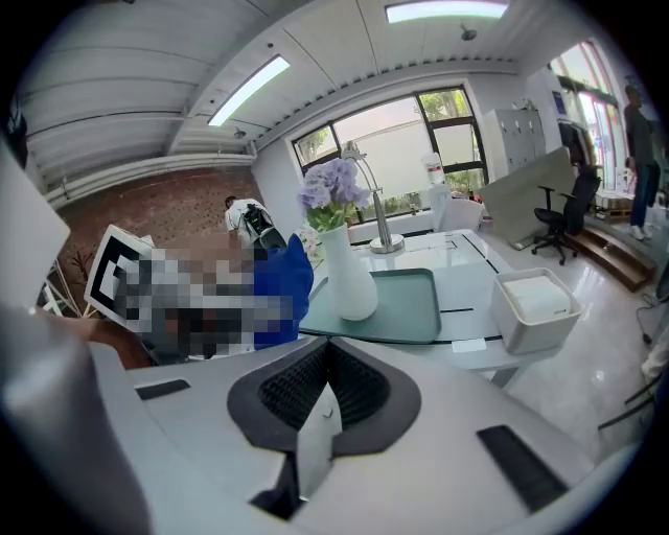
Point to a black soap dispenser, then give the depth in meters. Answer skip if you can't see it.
skip

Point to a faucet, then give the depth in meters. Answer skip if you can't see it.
skip

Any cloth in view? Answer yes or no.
Yes

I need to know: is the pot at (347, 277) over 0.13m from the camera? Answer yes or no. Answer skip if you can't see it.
Yes

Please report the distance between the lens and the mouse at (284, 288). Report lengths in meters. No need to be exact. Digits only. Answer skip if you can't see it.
skip

